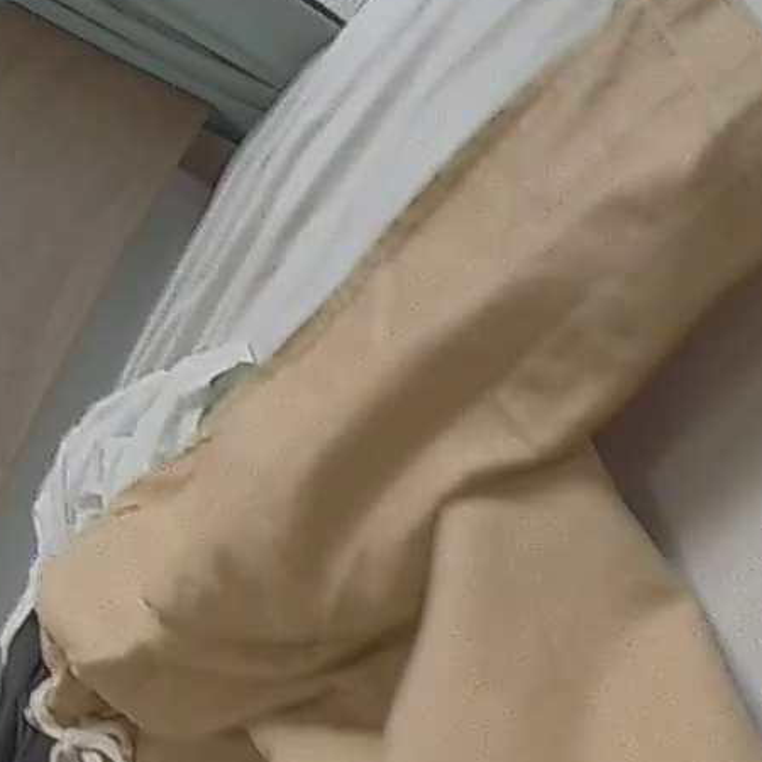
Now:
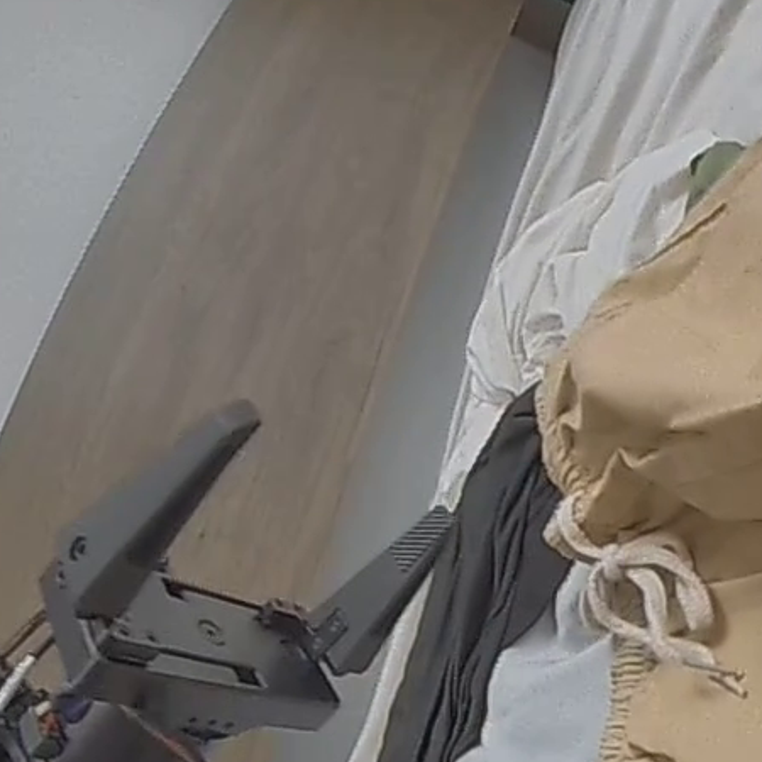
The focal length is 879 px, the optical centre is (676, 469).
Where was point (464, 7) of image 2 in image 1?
[132, 140]
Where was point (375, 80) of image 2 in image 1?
[30, 203]
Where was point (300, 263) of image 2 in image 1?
out of view
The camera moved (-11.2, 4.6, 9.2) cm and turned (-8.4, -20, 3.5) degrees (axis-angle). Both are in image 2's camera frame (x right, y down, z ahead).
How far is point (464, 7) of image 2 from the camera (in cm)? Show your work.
In image 1: (132, 140)
Lens distortion: too large to triangulate
Depth ≈ 121.9 cm
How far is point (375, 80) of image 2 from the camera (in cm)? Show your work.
In image 1: (30, 203)
Lens distortion: too large to triangulate
Depth ≈ 112.2 cm
